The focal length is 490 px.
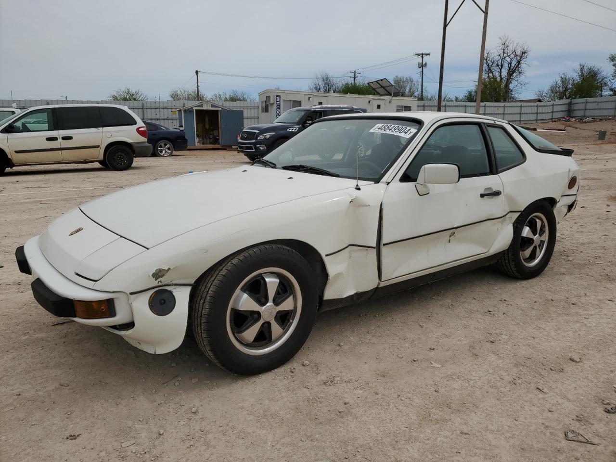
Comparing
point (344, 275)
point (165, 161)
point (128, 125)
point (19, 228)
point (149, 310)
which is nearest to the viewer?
point (149, 310)

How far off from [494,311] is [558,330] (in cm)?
47

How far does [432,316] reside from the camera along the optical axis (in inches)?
142

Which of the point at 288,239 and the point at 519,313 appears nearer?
the point at 288,239

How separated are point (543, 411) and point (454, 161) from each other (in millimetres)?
1880

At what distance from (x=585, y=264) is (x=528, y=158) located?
1.36 metres

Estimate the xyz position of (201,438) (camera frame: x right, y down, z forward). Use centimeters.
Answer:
(-49, 95, 224)

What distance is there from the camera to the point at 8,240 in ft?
18.1

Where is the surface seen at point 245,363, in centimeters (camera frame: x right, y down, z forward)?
(-34, 72, 265)

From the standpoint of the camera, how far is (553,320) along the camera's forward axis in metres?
3.53

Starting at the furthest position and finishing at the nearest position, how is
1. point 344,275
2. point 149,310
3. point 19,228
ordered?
1. point 19,228
2. point 344,275
3. point 149,310

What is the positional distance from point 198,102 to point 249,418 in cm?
2534

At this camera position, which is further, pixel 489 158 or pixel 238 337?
pixel 489 158

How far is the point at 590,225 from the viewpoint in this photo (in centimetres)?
633

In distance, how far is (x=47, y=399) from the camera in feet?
8.18

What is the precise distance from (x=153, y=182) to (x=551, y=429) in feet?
9.73

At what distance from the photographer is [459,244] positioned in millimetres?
3619

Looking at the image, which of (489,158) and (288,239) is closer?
(288,239)

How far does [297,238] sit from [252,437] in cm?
105

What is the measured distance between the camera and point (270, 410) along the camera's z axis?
2.45 metres

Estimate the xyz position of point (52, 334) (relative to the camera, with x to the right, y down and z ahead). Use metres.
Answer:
(-1.67, 0.68, 3.19)

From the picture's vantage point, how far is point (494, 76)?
197ft

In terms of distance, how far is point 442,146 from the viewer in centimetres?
362
